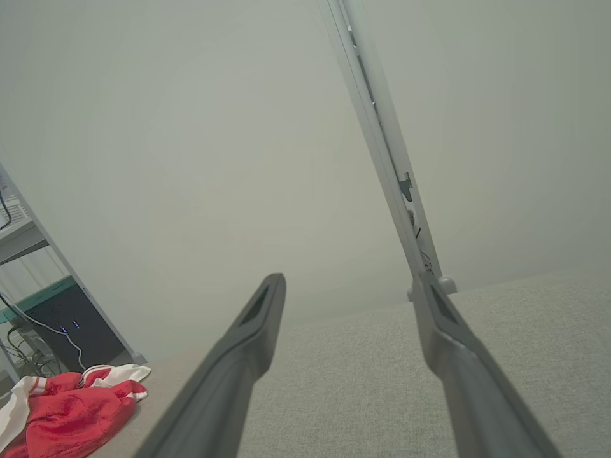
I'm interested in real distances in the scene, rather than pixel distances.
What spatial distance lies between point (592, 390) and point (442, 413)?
0.376 ft

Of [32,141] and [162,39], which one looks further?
[32,141]

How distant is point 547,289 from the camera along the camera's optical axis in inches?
13.27

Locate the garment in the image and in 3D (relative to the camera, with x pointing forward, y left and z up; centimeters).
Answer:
[65, 413], at (43.1, 30.8, -23.8)

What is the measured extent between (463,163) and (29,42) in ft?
3.093

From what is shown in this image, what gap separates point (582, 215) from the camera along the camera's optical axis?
1.732 feet

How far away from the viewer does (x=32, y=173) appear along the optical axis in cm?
87.1

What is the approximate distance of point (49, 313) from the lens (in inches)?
54.75

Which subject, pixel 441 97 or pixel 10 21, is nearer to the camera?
pixel 441 97

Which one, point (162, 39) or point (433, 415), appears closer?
point (433, 415)

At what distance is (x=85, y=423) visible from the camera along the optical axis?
1.396 ft

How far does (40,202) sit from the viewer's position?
35.71 inches

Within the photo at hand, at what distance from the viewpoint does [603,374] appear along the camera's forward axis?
0.215m

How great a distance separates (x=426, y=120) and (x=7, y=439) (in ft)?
2.516

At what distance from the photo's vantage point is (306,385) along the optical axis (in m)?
0.353

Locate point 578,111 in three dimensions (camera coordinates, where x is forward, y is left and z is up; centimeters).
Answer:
(47.1, -46.0, 20.0)

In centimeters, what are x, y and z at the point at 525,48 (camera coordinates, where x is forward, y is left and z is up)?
(46.5, -35.7, 29.5)

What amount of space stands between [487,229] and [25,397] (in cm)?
77.2
